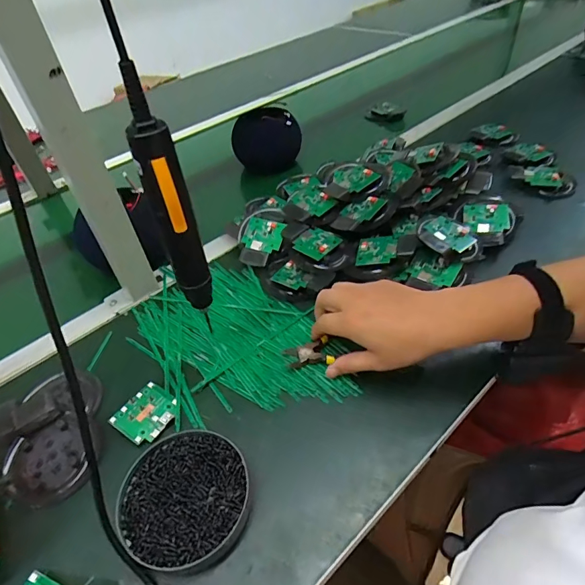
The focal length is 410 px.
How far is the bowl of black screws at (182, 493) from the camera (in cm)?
36.1
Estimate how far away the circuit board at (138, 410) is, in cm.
42.9
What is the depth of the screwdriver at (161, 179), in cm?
34.1
